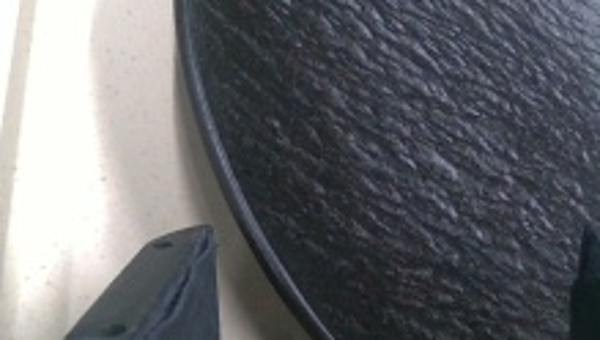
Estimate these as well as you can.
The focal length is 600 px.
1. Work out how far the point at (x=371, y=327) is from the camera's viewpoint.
4.4 in
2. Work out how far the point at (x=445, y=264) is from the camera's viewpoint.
5.3 in
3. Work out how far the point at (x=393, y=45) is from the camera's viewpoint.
6.2 in
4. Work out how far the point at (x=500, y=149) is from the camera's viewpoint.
6.4 in
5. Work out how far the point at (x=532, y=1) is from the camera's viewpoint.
7.9 in
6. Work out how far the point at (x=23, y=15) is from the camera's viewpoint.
5.0 in
